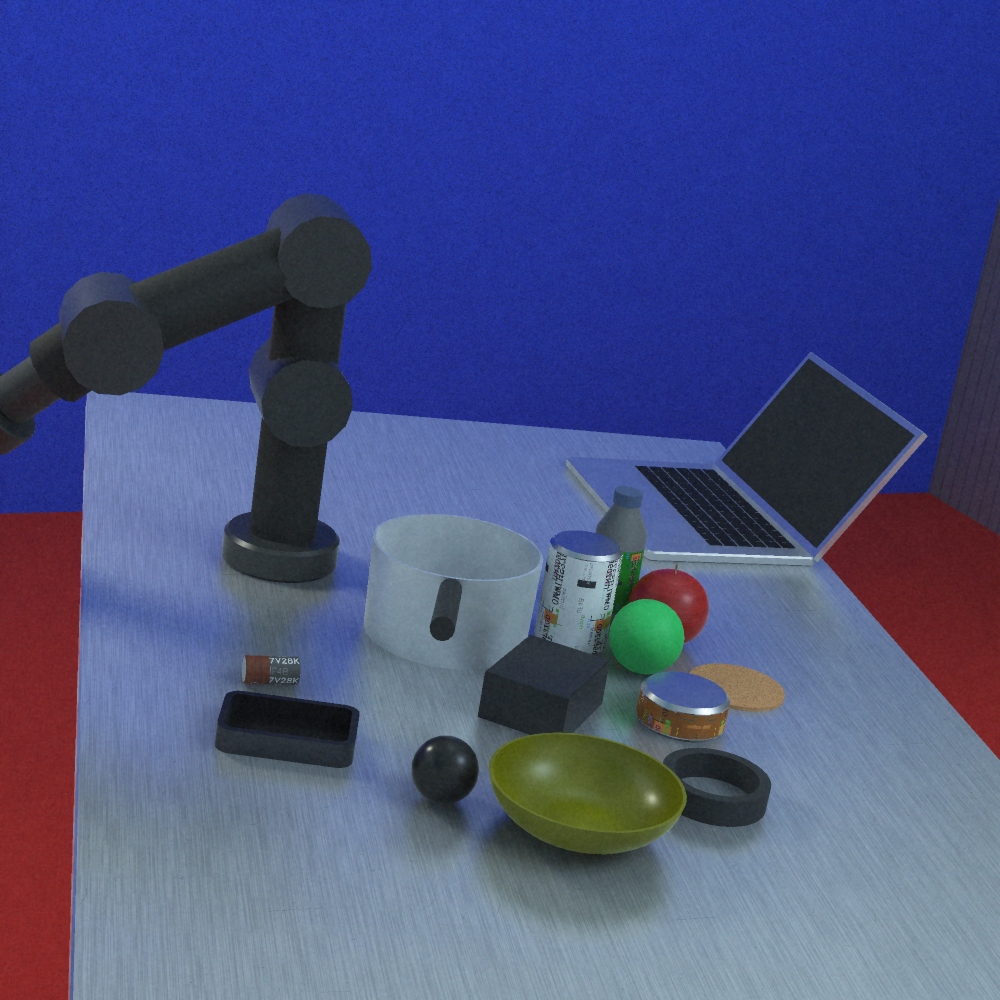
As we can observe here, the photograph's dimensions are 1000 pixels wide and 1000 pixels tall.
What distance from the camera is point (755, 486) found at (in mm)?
2419

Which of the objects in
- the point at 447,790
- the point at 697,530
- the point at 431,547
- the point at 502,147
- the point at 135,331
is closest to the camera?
the point at 447,790

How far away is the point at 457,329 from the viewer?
4.383 metres

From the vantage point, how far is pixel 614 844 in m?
1.500

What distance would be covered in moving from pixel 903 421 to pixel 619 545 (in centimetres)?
48.9

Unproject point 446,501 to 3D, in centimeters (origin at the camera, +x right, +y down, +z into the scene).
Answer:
(-6.4, 0.2, 226.7)

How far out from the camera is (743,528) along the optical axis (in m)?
2.299

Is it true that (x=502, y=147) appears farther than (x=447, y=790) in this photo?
Yes

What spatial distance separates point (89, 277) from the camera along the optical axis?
1.830m

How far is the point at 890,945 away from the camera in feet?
4.862

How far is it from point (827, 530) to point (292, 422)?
2.287ft

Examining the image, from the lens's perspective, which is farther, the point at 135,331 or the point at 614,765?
the point at 135,331

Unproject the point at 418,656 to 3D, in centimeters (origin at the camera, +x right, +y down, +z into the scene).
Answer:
(-7.9, 15.1, 183.1)

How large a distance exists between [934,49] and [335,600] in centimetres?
322.2

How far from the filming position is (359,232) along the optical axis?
6.087ft

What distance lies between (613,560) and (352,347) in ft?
8.149

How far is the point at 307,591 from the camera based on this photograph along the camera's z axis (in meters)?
1.954
